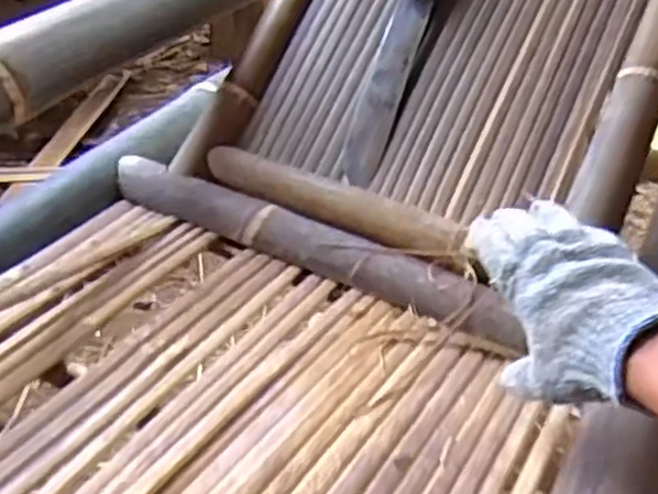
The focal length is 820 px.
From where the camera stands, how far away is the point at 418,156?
74.2 centimetres

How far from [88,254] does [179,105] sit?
0.773 ft

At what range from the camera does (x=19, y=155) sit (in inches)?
54.56

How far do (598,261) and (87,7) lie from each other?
45.7 centimetres

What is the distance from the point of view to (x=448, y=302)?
0.649 meters

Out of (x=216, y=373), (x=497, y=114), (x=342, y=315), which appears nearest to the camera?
(x=216, y=373)

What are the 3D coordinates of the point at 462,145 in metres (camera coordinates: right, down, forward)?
(0.122, -0.092, 0.736)

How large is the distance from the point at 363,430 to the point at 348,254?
0.561 ft

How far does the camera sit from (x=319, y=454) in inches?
21.21

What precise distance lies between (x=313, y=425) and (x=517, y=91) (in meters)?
0.369

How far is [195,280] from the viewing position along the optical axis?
26.96 inches

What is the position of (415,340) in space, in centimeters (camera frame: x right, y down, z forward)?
(6.7, 7.2, 63.2)

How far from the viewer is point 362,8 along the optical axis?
2.633ft

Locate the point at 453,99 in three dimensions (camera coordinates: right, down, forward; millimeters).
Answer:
(117, -138, 755)

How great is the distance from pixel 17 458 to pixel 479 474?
0.295 m

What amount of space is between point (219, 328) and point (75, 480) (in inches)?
6.39

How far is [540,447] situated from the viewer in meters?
0.561

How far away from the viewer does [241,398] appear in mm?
573

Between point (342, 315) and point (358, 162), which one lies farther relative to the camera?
point (358, 162)

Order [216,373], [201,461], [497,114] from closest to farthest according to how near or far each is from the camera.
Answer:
[201,461]
[216,373]
[497,114]

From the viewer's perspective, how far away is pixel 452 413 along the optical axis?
1.894 feet

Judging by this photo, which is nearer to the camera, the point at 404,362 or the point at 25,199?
the point at 404,362

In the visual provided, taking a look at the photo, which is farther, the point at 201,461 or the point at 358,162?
the point at 358,162
